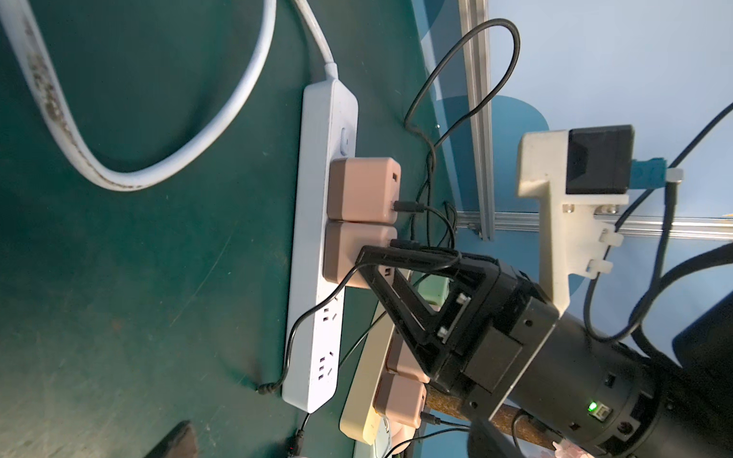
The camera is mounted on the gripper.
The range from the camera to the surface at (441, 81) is 0.554 m.
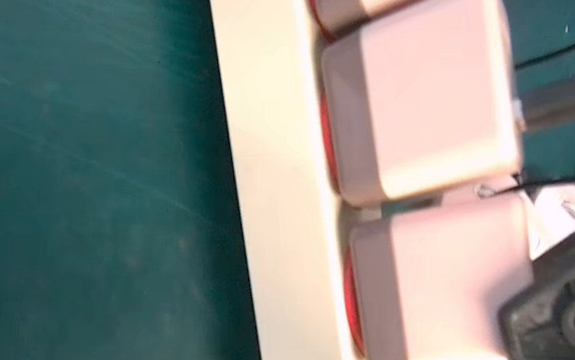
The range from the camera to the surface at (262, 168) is 0.133 m.
